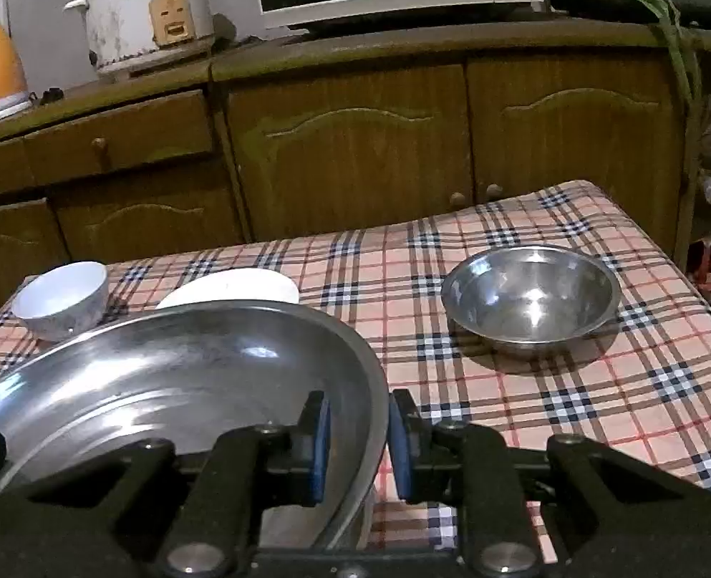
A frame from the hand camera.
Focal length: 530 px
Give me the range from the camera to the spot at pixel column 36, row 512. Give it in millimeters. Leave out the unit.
57
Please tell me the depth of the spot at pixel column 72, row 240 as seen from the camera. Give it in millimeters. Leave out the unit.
930
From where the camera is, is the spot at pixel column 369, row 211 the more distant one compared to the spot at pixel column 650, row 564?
yes
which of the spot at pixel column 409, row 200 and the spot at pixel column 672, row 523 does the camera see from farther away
spot at pixel column 409, row 200
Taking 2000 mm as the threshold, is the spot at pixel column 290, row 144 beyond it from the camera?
no
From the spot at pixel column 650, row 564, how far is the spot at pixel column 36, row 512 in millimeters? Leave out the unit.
77
